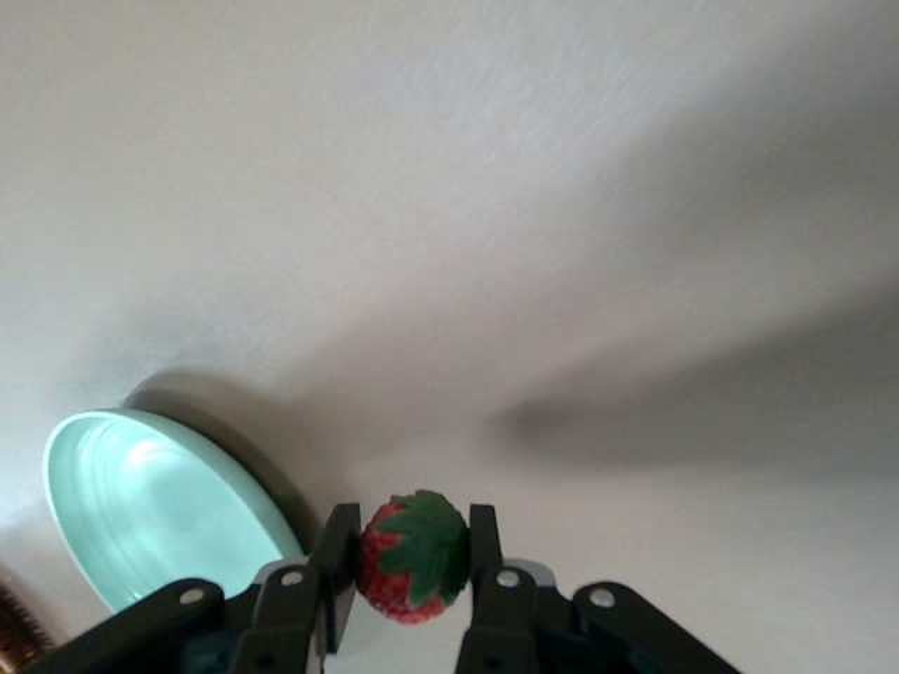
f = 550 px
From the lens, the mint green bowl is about 35.5 cm away.
